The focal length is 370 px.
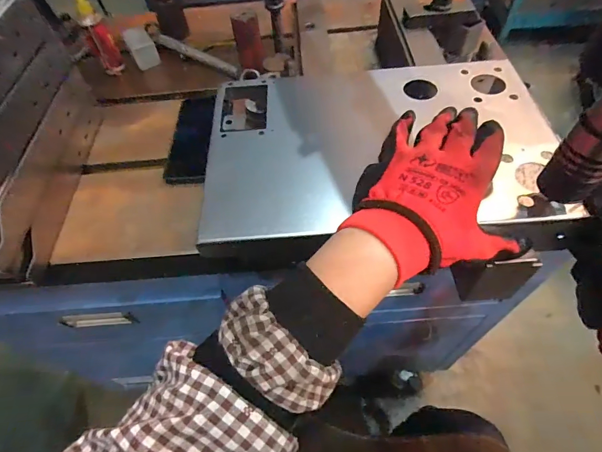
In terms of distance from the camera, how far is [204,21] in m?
0.732

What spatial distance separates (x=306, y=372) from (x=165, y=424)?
0.259 ft

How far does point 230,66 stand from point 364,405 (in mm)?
885

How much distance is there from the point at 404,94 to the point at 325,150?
10.4 cm

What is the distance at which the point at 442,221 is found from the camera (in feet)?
0.768

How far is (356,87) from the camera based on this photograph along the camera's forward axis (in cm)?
37.3

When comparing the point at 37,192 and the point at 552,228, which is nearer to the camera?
the point at 552,228

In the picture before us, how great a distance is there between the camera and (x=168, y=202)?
0.469 meters

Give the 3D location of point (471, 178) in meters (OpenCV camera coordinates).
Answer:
(0.116, -0.032, 0.252)

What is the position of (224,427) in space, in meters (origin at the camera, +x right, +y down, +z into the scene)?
(-0.040, 0.105, 0.190)

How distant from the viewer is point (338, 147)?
331 millimetres

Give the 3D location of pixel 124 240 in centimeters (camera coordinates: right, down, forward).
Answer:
(-21.2, 1.7, 43.5)

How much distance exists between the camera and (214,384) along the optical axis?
20.1 cm

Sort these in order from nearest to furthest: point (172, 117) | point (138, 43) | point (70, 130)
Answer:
point (70, 130) < point (172, 117) < point (138, 43)

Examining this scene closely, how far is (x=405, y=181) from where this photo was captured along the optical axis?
0.845ft

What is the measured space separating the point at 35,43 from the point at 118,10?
0.550 m

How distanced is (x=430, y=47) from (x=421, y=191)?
0.348 meters

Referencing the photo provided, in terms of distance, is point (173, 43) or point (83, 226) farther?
point (173, 43)

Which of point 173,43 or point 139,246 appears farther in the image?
point 173,43

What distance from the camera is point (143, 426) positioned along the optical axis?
19.2 cm

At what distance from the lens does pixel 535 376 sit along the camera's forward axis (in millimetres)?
979

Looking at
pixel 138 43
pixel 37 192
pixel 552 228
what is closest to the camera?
pixel 552 228

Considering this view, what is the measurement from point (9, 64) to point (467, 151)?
0.482m
